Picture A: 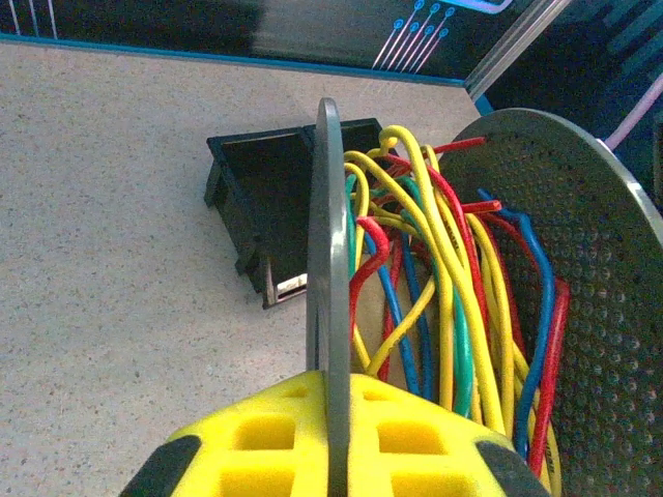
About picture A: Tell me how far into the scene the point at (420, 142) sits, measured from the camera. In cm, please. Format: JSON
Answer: {"answer_cm": 70.1}
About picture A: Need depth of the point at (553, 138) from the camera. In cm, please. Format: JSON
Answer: {"answer_cm": 14.2}
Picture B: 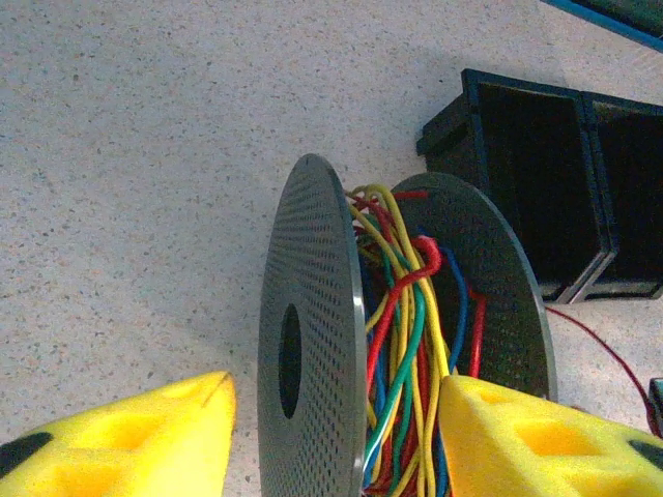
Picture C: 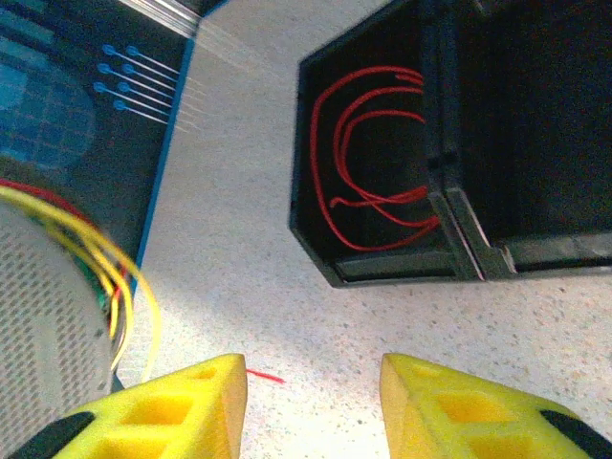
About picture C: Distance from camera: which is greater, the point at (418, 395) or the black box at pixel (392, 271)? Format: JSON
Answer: {"answer": "black box at pixel (392, 271)"}
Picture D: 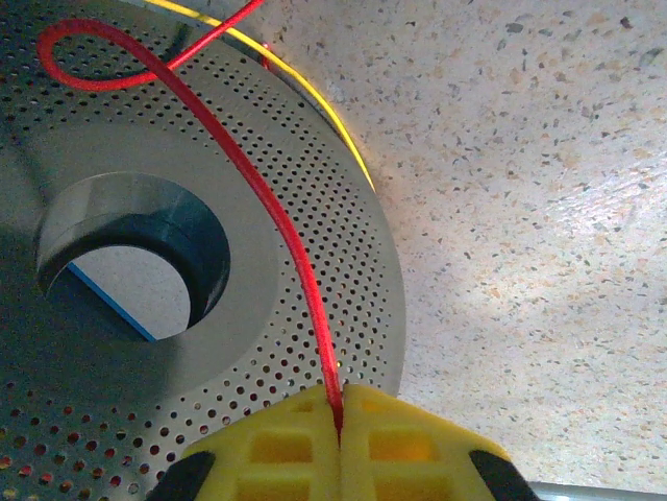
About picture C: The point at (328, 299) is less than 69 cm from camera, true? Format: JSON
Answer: {"answer": true}
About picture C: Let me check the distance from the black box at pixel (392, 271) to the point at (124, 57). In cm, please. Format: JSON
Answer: {"answer_cm": 71.4}
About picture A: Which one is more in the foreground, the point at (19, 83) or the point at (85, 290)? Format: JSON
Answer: {"answer": "point at (85, 290)"}
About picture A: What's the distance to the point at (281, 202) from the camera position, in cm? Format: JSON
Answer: {"answer_cm": 50.9}
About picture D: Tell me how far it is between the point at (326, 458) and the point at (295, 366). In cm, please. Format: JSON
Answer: {"answer_cm": 7.2}
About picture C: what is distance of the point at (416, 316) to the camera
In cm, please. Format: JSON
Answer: {"answer_cm": 27.2}
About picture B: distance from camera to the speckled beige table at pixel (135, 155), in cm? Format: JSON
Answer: {"answer_cm": 28.9}
